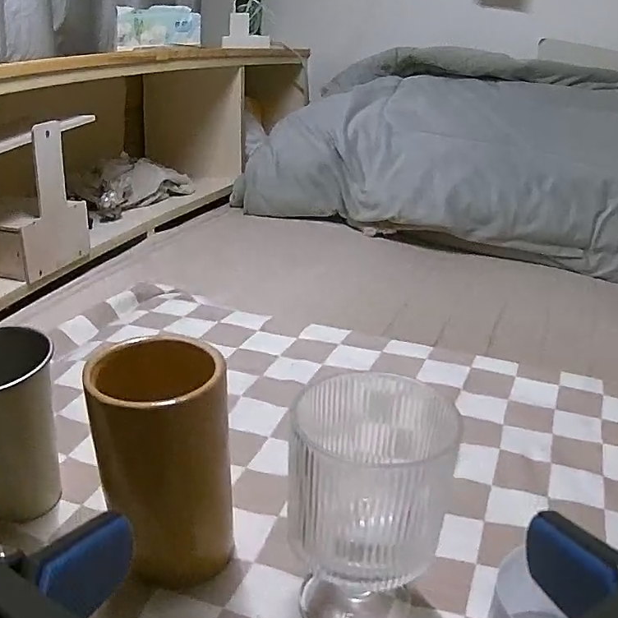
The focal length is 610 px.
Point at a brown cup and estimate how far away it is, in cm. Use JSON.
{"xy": [140, 441], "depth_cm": 26.5}
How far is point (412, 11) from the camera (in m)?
1.28
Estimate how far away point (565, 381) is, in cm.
52.5
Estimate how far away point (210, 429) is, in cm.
28.2
